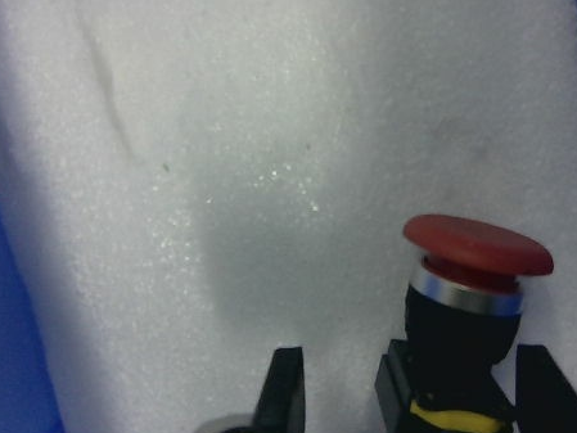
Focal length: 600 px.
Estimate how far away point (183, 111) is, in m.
0.18
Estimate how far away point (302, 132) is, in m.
0.18
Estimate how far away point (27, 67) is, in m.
0.17
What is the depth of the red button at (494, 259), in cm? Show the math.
True size ≈ 3.7 cm
Edges: (404, 234), (547, 274)
Size in pixels = √((547 - 404)² + (274 - 234)²) = 148 px
Depth = focal length × true size / size in pixels = 600 × 3.7 / 148 = 15.0 cm
